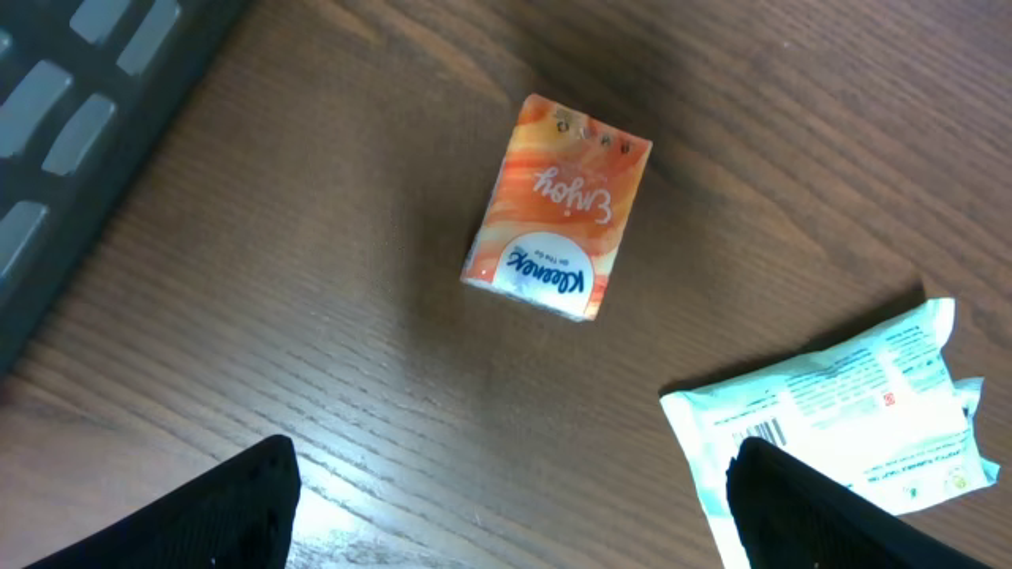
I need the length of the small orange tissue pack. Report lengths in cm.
7.4
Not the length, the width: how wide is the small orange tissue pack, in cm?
5.1
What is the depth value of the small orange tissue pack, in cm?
19.3
